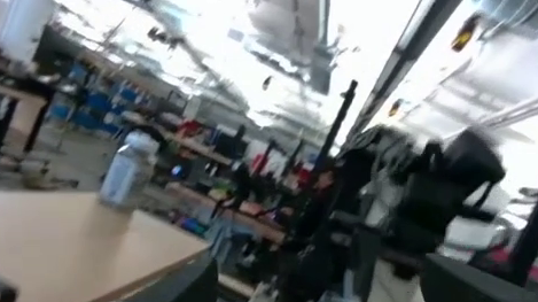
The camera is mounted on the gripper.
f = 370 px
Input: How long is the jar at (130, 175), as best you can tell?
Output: Roughly 4.4 inches
